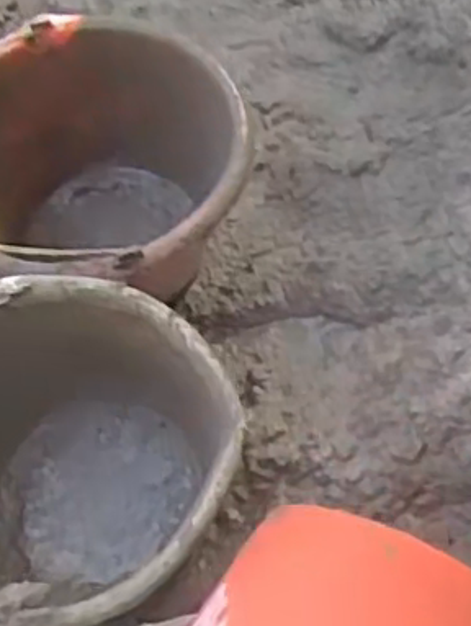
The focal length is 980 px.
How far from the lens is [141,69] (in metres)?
0.986

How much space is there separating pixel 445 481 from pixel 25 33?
1.838 ft

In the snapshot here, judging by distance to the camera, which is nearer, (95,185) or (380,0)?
(95,185)

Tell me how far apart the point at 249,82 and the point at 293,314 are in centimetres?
35.3

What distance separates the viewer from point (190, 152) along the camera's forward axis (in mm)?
1074

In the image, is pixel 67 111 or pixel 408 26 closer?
pixel 67 111

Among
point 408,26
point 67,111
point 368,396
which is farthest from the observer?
point 408,26

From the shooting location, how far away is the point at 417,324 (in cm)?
90.1

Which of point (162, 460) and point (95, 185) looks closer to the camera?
point (162, 460)

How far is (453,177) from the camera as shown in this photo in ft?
3.152

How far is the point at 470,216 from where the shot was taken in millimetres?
936

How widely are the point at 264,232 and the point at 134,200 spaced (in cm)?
15.0

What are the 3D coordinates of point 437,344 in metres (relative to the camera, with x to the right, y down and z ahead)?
(0.179, 0.028, 0.856)

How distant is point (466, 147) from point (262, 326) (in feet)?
0.883

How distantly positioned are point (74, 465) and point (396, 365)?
12.95 inches

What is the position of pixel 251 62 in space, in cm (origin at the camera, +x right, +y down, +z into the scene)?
(2.0, -30.7, 123.2)

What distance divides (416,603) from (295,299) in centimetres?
52.1

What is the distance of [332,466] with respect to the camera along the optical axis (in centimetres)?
87.4

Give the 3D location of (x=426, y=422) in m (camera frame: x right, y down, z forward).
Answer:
(0.167, 0.096, 0.841)

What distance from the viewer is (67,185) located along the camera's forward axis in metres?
1.082

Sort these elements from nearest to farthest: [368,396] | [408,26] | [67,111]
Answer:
[368,396] → [67,111] → [408,26]

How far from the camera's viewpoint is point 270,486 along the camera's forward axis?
89.0cm

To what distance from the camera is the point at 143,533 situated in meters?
0.921
